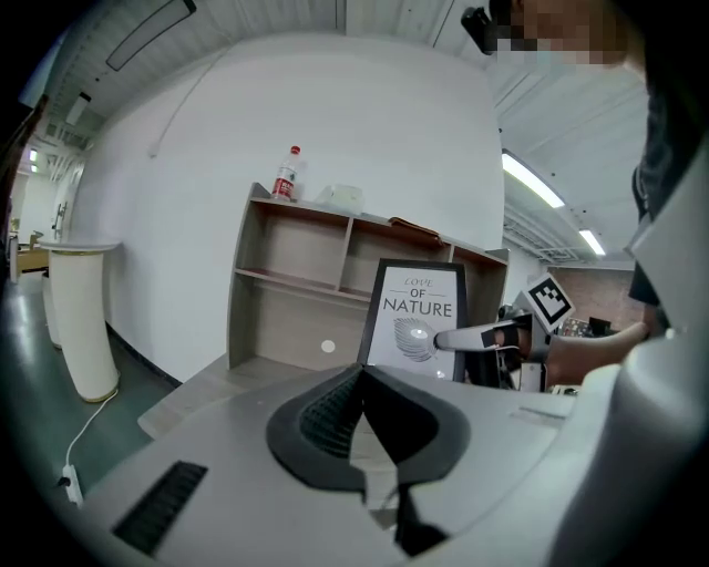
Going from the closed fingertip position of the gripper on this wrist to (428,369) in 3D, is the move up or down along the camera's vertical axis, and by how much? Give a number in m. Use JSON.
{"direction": "down", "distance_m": 0.061}

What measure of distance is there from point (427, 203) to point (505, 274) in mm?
392

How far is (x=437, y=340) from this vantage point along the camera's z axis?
20.9 cm

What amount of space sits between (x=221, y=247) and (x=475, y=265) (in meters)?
1.02

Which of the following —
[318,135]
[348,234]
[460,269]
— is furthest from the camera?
[318,135]

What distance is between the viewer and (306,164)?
0.54m

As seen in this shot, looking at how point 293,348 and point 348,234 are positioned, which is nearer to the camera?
point 348,234

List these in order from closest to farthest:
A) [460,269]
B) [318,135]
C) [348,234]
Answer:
[460,269] < [348,234] < [318,135]

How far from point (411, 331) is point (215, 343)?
80.2cm

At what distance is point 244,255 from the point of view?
460 mm

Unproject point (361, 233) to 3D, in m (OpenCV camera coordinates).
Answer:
(0.017, -0.175, 0.575)

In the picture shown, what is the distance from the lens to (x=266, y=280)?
56.2 centimetres

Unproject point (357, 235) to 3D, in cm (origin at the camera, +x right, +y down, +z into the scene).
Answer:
(0.2, -16.7, 57.5)

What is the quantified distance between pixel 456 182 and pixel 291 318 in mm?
855

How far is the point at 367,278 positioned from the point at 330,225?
226mm

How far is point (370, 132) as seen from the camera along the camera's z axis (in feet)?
1.78

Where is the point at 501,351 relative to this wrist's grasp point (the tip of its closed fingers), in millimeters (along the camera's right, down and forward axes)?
(188, 41, 66)

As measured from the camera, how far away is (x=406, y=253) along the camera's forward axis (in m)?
0.59

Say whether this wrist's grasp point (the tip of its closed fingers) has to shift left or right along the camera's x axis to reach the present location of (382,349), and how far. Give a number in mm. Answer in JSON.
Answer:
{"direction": "right", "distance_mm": 28}

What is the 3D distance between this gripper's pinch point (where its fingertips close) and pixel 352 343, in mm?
523

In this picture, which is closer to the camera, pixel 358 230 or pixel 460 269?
pixel 460 269

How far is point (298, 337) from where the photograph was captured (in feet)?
1.93

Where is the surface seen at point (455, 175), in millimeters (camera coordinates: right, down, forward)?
(416, -451, 573)

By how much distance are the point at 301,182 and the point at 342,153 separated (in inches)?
7.64

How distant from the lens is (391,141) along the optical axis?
0.55 meters

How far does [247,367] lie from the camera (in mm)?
499
